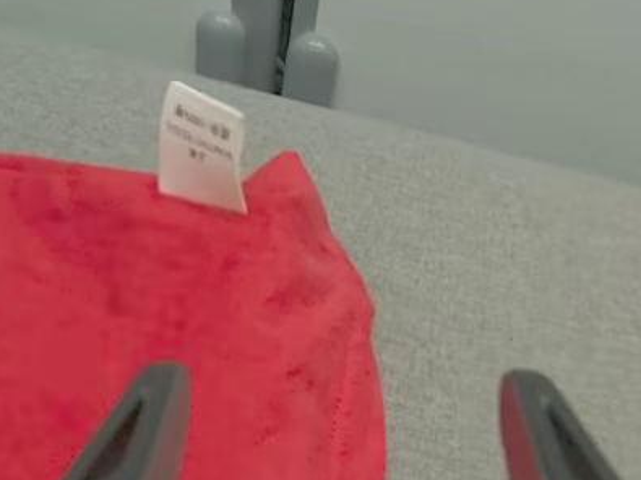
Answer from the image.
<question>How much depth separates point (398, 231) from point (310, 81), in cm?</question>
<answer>about 34.5 centimetres</answer>
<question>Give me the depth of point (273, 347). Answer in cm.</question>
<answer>about 19.3 centimetres</answer>
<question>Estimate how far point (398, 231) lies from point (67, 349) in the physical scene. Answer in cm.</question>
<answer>about 12.1 centimetres</answer>
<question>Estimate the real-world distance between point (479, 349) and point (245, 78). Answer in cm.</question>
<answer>about 44.4 centimetres</answer>
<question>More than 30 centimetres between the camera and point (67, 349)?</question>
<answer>no</answer>
